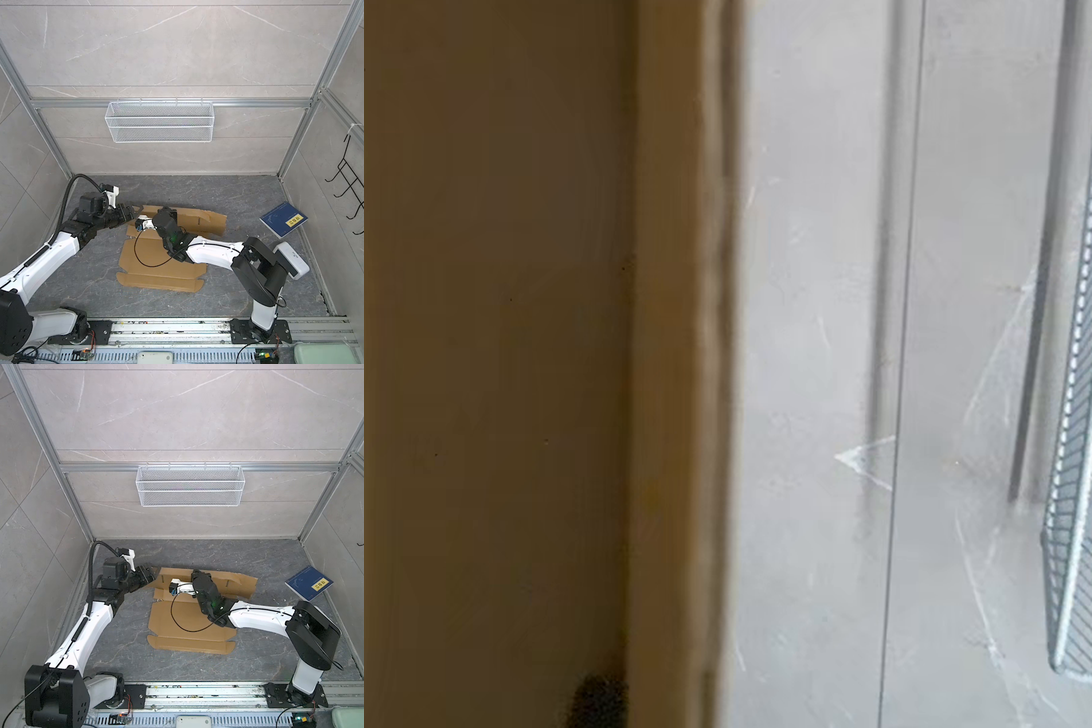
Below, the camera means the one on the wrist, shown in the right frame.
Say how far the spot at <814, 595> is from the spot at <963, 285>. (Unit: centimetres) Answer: 19.5
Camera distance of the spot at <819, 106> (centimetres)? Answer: 44.9
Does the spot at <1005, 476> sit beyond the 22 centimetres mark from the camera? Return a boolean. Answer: True
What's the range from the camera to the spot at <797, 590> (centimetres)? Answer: 55.6
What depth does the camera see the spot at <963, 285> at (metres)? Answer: 0.472
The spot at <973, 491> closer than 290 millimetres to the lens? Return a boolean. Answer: False
